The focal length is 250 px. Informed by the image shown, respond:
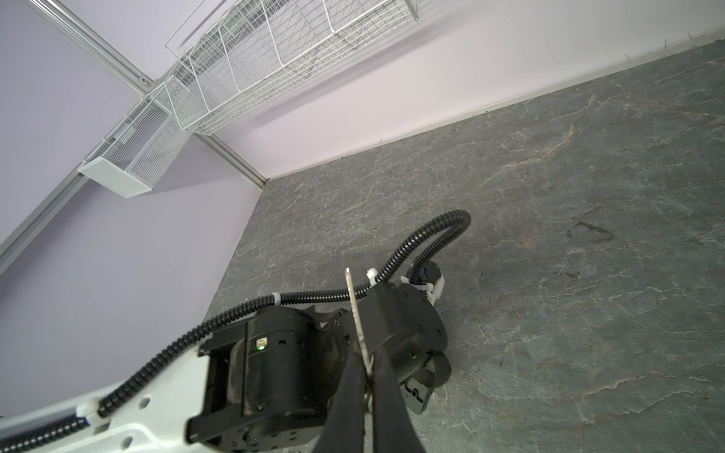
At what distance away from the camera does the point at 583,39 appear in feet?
1.472

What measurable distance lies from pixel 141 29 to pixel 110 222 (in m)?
0.438

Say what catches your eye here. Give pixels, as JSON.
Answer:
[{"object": "key", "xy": [354, 306]}]

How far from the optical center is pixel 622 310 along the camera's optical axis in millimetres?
293

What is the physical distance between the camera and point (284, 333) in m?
0.183

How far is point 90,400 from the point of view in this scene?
168mm

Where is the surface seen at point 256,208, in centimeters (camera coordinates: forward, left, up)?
(88.0, 38.1, 3.2)

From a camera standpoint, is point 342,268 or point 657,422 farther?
point 342,268

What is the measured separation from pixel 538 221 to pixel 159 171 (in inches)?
30.48

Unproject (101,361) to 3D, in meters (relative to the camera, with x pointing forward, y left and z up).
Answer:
(0.582, 0.609, -0.309)

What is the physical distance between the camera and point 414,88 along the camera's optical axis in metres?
0.587

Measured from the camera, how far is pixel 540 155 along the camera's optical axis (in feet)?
1.448

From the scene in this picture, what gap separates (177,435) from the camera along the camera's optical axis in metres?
0.148

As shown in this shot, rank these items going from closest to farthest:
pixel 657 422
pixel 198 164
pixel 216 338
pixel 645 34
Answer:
1. pixel 216 338
2. pixel 657 422
3. pixel 645 34
4. pixel 198 164

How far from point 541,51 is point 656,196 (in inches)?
12.14

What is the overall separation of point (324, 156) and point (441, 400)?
0.663 meters

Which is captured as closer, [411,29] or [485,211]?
[485,211]

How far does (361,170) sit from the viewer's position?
680 mm
